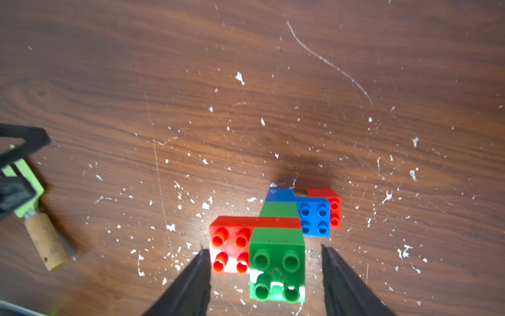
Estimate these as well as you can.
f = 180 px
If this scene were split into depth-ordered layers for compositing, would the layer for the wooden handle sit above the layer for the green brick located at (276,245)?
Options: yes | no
no
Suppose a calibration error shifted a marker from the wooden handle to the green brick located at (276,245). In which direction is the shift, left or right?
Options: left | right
right
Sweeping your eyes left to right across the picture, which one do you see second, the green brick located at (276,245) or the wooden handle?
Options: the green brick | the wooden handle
the green brick
